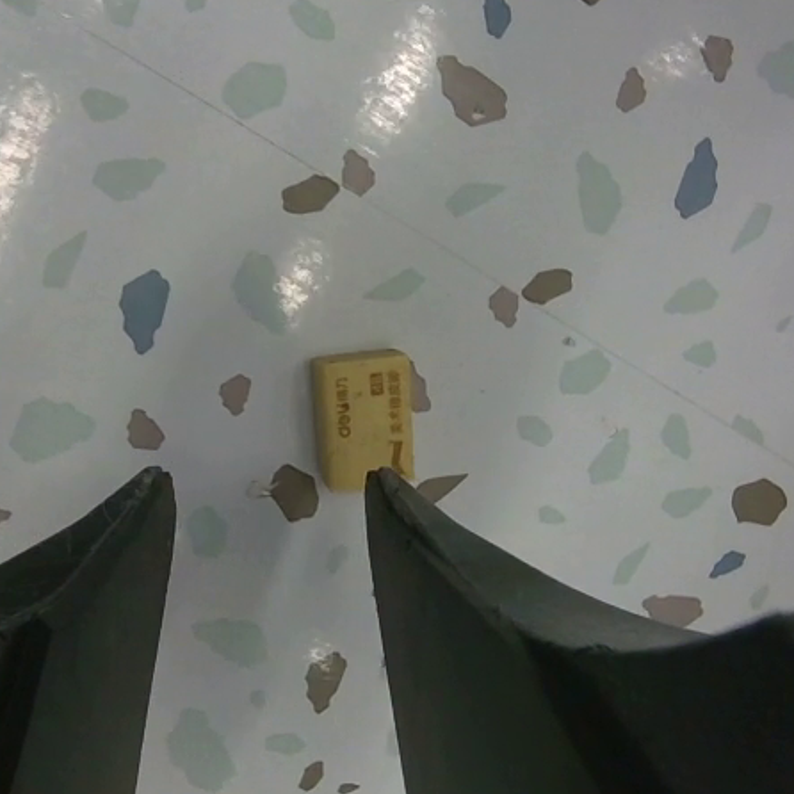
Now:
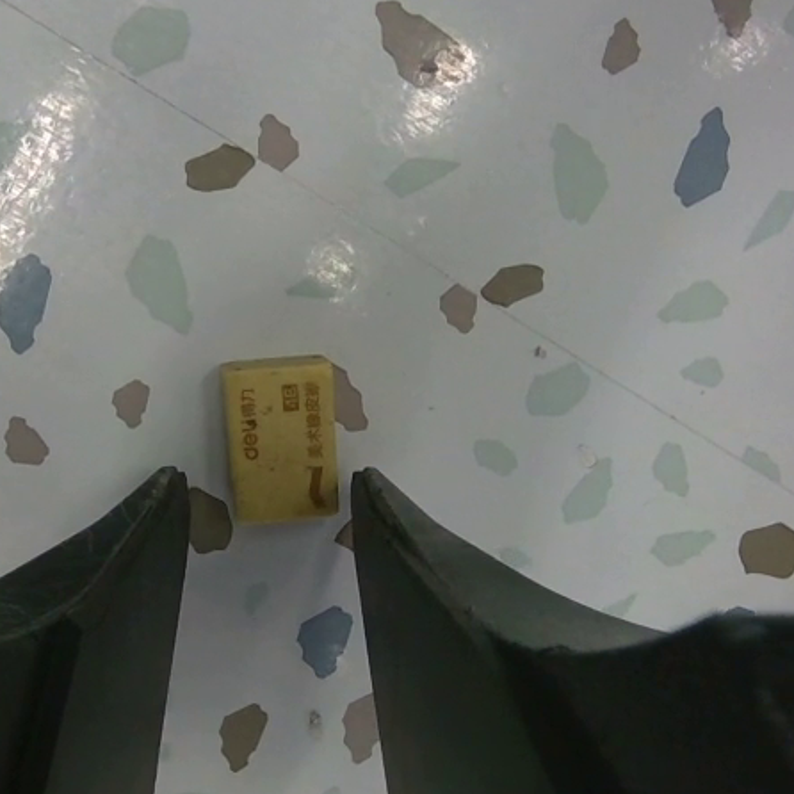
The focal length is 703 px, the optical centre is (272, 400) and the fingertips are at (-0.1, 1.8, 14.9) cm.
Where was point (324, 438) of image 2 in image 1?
[404, 417]
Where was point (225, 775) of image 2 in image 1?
[310, 716]
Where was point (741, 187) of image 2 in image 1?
[727, 202]
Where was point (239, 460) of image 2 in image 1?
[334, 438]
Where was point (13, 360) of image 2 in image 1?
[136, 360]
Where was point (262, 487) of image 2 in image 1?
[353, 460]
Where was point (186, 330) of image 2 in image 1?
[281, 330]
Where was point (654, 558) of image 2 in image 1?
[663, 511]
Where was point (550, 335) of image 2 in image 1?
[578, 327]
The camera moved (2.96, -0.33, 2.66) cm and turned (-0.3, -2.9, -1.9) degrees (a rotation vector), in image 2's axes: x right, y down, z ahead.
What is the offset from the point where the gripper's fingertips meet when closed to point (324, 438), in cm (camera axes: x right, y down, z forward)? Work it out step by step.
Same point in image 1: (404, 417)
Lens distortion: small
Corrected for the turn = (404, 417) rotated by (0.3, 2.9, 1.9) degrees = (441, 418)
Disparity in x = 441 − 324 = 117 px
Pixels from centre = 441 − 272 = 169 px
Depth = (focal length × move right − pixels from centre × move ahead) / disparity = (703 × 2.96 − 169 × 2.66) / 117 = (2080.88 − 449.54) / 117 = 1631.34 / 117 = 13.9 cm
Right of the camera = (x − centre x) × depth / focal length = (324 − 272) × 13.9 / 703 = 1.0 cm
Down from the camera = (y − centre y) × depth / focal length = (438 − 400) × 13.9 / 703 = 0.8 cm
Offset = (right, down, depth) − fingertips = (1.0, 0.8, 13.9) − (-0.1, 1.8, 14.9) = (1.1, -1.0, -1.0) cm
Between the fingers? maybe
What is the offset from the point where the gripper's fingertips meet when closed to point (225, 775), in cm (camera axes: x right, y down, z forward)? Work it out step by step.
Same point in image 1: (310, 716)
Lens distortion: small
Corrected for the turn = (310, 716) rotated by (0.3, 2.9, 1.9) degrees = (335, 714)
Disparity in x = 335 − 225 = 110 px
Pixels from centre = 335 − 272 = 63 px
Depth = (focal length × move right − pixels from centre × move ahead) / disparity = (703 × 2.96 − 63 × 2.66) / 110 = (2080.88 − 167.58) / 110 = 1913.3 / 110 = 17.4 cm
Right of the camera = (x − centre x) × depth / focal length = (225 − 272) × 17.4 / 703 = -1.2 cm
Down from the camera = (y − centre y) × depth / focal length = (775 − 400) × 17.4 / 703 = 9.3 cm
Offset = (right, down, depth) − fingertips = (-1.2, 9.3, 17.4) − (-0.1, 1.8, 14.9) = (-1.1, 7.5, 2.5) cm
Between the fingers? no
